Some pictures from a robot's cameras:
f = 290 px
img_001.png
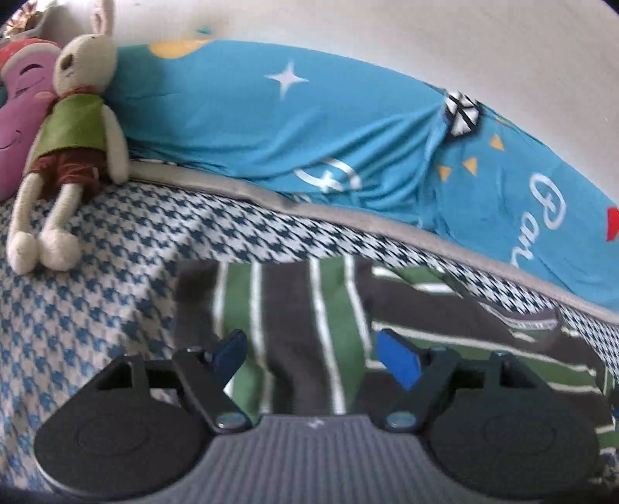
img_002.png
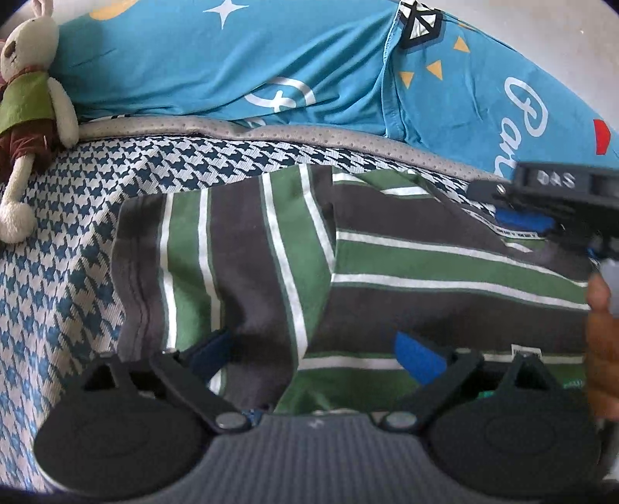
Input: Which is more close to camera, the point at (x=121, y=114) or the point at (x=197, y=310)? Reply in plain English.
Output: The point at (x=121, y=114) and the point at (x=197, y=310) differ in depth, and the closer of them is the point at (x=197, y=310).
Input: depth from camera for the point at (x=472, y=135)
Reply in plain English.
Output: The depth of the point at (x=472, y=135) is 10 inches.
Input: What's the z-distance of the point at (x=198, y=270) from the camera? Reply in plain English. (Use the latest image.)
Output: In camera coordinates, the point at (x=198, y=270) has a depth of 7 inches.
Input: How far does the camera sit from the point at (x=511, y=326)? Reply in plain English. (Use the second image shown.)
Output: The depth of the point at (x=511, y=326) is 7 inches.
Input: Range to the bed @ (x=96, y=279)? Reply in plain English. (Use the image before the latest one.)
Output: The depth at the bed @ (x=96, y=279) is 8 inches.
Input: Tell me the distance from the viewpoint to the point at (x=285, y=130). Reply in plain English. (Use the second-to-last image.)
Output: From the lens, the point at (x=285, y=130) is about 12 inches away.
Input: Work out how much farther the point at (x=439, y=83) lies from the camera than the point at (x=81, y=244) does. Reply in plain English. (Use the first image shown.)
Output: The point at (x=439, y=83) sits deeper in the scene than the point at (x=81, y=244), by 3 inches.
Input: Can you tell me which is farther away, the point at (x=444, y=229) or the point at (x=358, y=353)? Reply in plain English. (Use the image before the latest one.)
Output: Comparing the point at (x=444, y=229) with the point at (x=358, y=353), the object at greater depth is the point at (x=444, y=229).
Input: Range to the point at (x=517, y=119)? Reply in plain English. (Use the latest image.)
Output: From the look of it, the point at (x=517, y=119) is 10 inches from the camera.
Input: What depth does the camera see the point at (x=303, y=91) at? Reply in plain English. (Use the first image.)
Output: Looking through the camera, the point at (x=303, y=91) is about 11 inches away.
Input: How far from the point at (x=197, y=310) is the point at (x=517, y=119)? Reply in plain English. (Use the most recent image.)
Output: From the point at (x=517, y=119) to the point at (x=197, y=310) it is 15 inches.
